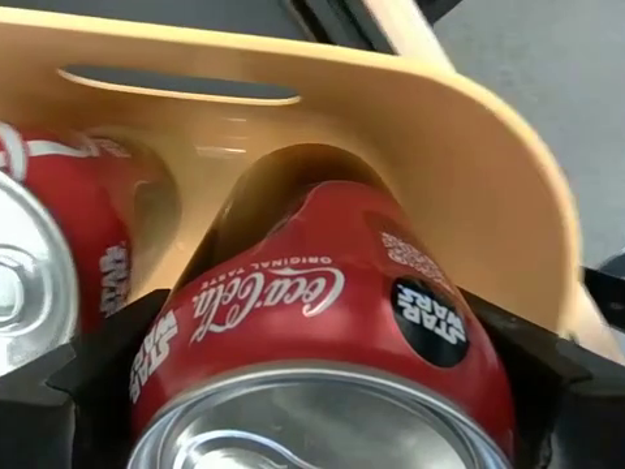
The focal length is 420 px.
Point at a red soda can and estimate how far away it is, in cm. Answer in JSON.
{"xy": [318, 331], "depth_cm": 5.7}
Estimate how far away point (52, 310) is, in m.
0.083
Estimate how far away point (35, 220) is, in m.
0.079
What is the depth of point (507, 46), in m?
0.966
